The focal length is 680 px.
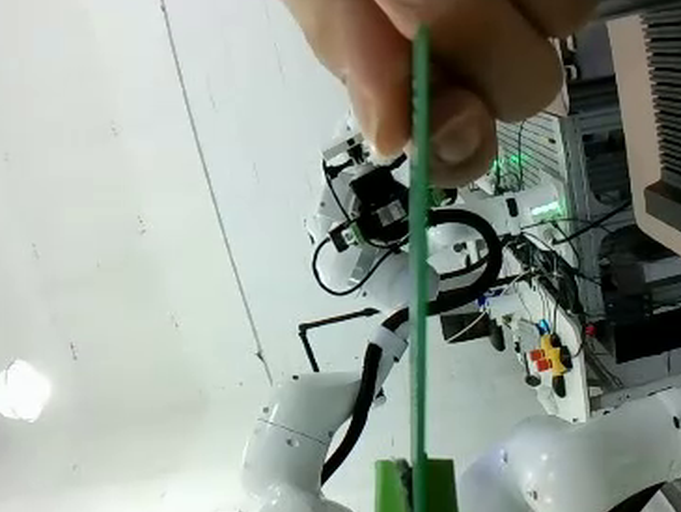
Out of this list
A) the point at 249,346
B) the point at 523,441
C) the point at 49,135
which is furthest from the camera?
the point at 249,346

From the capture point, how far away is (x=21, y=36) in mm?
4697

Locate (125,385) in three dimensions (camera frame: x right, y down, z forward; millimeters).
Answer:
(-1857, 1084, 5489)

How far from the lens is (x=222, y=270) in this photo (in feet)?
17.319

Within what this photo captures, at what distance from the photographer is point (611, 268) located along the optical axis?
2.017m

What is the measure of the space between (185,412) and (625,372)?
401.1cm

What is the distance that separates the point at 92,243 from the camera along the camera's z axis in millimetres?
5162

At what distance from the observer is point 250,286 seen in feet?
17.448

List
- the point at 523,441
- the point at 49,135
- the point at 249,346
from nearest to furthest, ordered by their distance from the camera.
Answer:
the point at 523,441 < the point at 49,135 < the point at 249,346

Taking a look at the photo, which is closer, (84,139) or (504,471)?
(504,471)

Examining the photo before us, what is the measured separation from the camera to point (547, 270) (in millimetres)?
2091

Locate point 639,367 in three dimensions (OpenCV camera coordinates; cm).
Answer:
(114.7, 41.7, 237.3)

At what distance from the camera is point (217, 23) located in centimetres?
474.4

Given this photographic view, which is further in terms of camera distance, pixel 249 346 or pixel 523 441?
pixel 249 346

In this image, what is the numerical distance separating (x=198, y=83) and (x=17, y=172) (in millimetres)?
1651

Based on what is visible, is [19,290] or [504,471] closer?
[504,471]

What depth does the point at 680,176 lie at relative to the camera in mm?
641

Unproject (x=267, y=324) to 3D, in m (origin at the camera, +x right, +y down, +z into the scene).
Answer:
(-0.595, 0.548, 5.407)

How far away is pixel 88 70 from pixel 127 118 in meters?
0.504

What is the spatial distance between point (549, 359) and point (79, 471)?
4.176 m

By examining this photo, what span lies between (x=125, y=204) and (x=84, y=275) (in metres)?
0.697

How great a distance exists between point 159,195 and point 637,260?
3.888m

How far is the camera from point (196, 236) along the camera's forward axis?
519.5 centimetres
